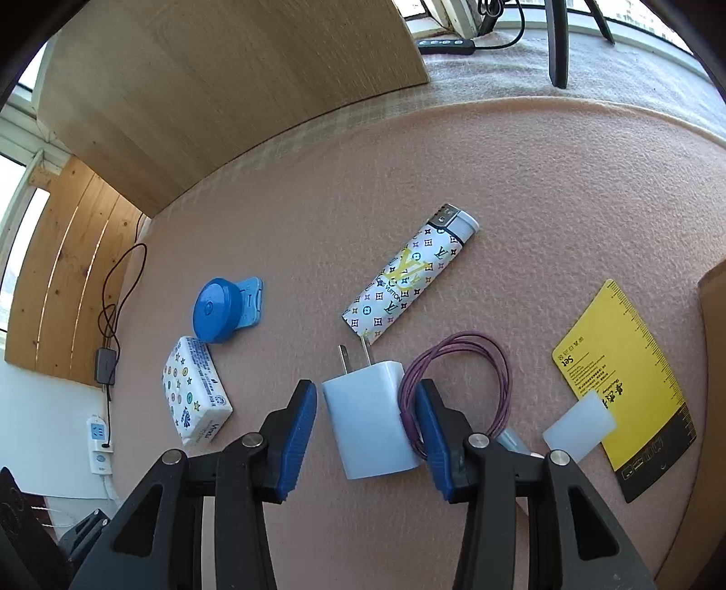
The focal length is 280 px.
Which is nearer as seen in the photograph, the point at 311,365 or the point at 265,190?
the point at 311,365

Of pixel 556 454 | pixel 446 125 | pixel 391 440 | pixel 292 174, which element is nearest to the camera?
pixel 556 454

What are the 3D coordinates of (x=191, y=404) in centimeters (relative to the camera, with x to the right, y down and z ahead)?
(-11.9, 6.1, 16.0)

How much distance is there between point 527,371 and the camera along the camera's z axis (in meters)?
0.105

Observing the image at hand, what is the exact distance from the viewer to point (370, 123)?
189mm

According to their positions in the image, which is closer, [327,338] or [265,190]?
[327,338]

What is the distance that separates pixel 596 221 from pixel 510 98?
11.0 centimetres

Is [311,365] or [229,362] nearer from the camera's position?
[311,365]

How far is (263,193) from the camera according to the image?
22.6 centimetres

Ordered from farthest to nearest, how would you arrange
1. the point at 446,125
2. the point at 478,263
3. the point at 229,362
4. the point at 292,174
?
1. the point at 292,174
2. the point at 229,362
3. the point at 446,125
4. the point at 478,263

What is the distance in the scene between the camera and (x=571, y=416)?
8.3cm

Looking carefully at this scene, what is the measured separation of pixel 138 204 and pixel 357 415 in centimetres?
56.9

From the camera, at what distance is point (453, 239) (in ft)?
0.407

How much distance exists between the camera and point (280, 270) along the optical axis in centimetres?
18.7

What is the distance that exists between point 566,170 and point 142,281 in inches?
21.04

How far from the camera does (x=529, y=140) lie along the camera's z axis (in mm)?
124

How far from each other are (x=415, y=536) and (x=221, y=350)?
0.186 m

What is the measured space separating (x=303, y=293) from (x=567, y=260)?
14.9 cm

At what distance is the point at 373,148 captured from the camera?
17.7cm

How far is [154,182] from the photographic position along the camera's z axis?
0.324m

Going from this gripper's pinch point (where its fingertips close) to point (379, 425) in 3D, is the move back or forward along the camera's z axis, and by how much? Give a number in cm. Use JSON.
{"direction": "back", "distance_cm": 2.3}

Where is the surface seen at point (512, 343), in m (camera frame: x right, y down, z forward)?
(0.065, 0.012, 0.111)

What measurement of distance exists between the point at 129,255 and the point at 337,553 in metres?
0.650

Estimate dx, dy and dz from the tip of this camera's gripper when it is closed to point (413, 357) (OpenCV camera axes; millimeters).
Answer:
(22, -17, 1)

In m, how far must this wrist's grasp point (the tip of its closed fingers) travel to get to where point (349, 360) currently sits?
0.023

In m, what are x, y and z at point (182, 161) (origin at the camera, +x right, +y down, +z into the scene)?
(-0.255, -0.216, 0.288)

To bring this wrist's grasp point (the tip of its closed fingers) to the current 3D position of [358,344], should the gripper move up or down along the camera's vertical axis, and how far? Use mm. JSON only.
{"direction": "up", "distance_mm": 22}
